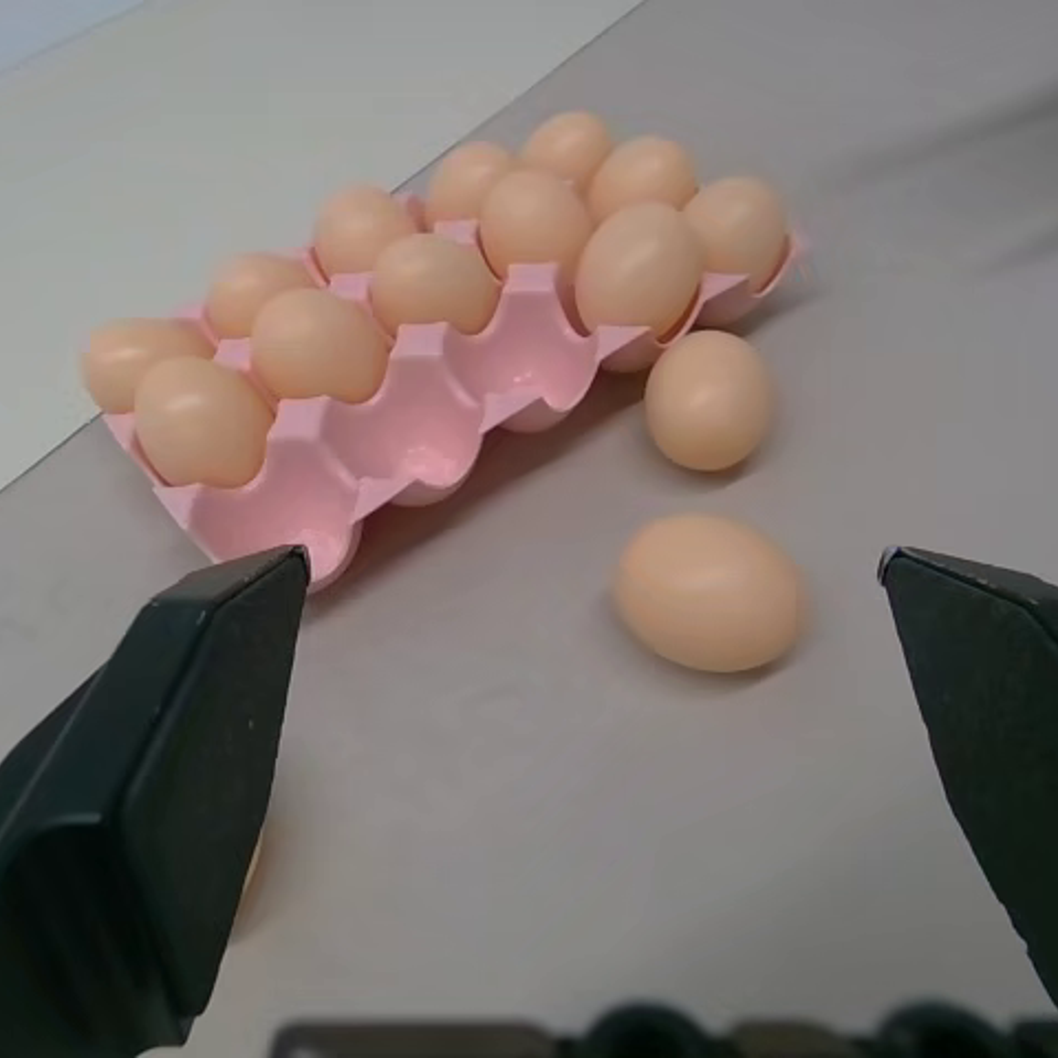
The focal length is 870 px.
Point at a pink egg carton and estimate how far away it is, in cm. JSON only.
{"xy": [344, 461], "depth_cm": 25.8}
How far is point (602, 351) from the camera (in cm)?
26.1
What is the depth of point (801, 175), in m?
0.369
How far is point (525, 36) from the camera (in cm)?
51.2
